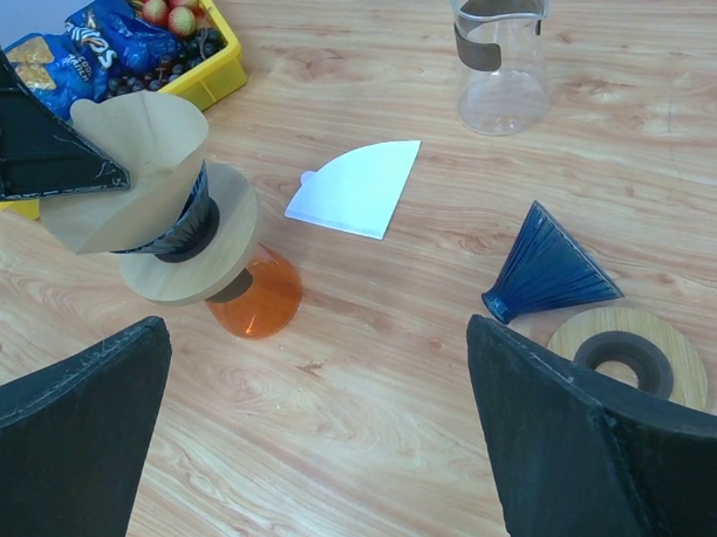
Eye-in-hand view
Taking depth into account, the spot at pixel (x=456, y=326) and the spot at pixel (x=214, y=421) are 23 cm apart.
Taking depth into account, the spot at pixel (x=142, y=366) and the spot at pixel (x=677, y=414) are 11 cm apart.
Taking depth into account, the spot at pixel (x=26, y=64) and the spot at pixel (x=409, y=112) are 47 cm apart.
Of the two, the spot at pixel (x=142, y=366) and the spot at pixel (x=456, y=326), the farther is the spot at pixel (x=456, y=326).
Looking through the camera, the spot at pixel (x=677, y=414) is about 8 cm away.
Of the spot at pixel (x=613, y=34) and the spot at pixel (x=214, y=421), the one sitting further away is the spot at pixel (x=613, y=34).
